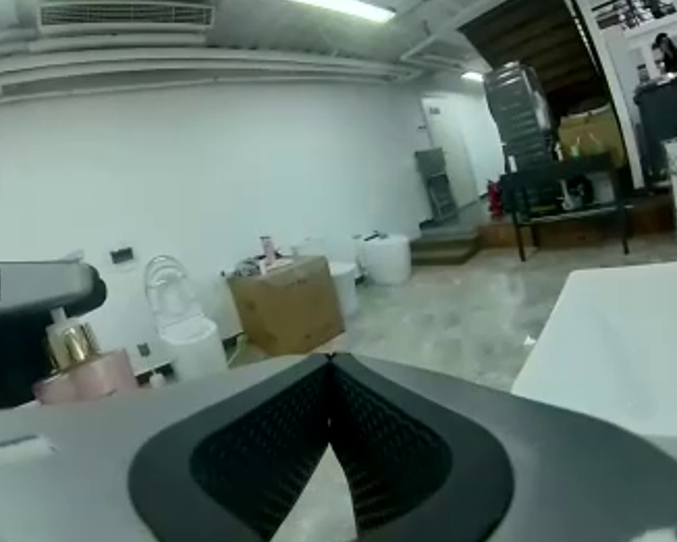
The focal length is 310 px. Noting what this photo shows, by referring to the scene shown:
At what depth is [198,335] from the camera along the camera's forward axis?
78.62 inches

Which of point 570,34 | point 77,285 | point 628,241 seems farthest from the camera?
point 570,34

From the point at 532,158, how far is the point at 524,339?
2256mm

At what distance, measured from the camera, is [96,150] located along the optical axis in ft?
6.57

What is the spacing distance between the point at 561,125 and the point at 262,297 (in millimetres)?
3232

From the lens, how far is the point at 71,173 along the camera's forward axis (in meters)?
1.91

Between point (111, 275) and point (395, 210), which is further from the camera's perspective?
point (395, 210)

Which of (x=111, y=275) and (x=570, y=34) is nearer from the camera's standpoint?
(x=111, y=275)

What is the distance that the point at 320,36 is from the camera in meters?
2.80

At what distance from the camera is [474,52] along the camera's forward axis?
381.4cm

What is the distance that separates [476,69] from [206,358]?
5.46 meters

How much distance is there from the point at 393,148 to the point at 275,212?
2.05 meters

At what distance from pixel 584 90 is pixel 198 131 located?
4893 mm

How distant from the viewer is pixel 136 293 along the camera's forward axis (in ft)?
7.47

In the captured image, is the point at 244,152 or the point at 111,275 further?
the point at 244,152

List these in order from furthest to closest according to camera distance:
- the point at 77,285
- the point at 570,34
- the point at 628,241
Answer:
the point at 570,34, the point at 628,241, the point at 77,285

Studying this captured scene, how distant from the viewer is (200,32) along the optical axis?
1906 mm

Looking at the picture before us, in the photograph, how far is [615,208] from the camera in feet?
6.70

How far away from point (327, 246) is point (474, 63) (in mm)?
3936

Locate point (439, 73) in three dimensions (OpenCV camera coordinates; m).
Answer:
(1.852, -3.474, 4.754)

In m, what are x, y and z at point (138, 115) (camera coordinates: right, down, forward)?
(-1.718, -1.250, 2.159)

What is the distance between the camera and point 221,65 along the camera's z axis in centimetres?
224.0

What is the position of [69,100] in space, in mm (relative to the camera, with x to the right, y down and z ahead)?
(-2199, -1261, 1808)
